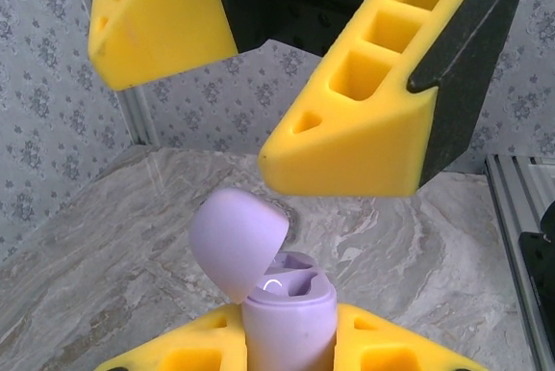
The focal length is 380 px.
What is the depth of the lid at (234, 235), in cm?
7.3
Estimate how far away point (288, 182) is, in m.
0.09
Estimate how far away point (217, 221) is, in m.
0.07
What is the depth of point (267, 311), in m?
0.07
